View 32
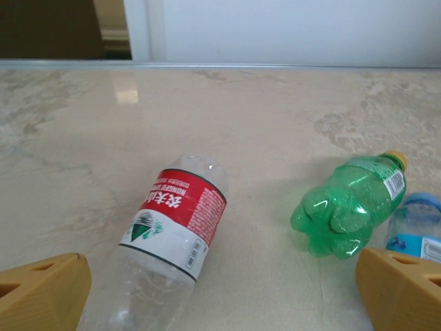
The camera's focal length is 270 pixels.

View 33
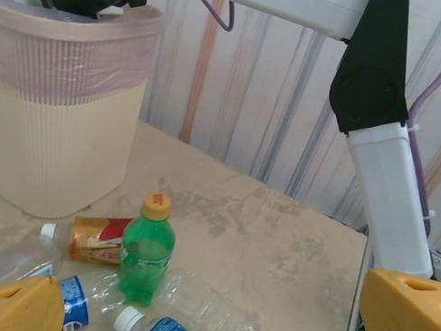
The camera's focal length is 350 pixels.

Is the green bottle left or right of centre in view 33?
Left

